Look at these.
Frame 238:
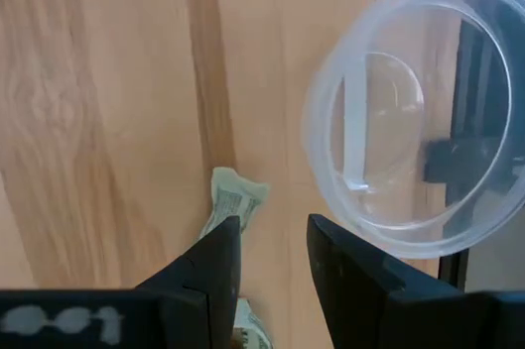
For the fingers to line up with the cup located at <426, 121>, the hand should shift 89 mm to the right.
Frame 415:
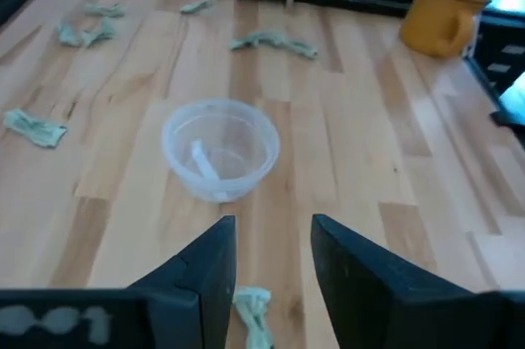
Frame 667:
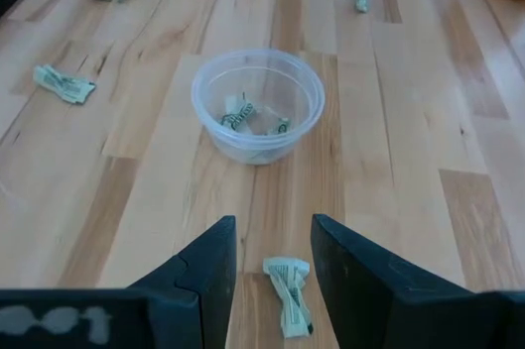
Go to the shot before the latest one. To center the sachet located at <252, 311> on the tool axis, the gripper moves 7 mm to the left and 133 mm down.
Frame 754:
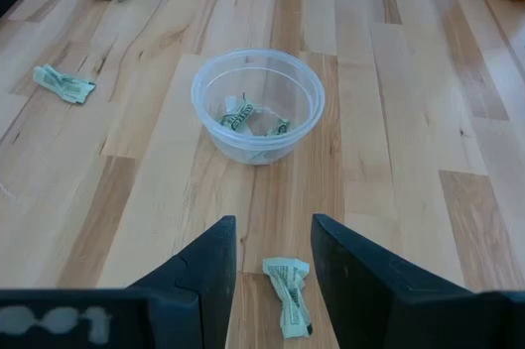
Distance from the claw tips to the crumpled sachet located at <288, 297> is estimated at 128 mm.
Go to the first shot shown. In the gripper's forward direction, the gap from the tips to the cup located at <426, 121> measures 81 mm.
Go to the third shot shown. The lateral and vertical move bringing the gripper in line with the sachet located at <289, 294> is 17 mm to the right and 97 mm down.
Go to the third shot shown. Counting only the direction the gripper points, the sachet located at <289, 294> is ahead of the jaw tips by 81 mm.
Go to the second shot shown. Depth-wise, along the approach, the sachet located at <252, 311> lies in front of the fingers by 103 mm.
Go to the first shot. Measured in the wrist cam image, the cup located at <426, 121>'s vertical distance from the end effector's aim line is 22 mm up.
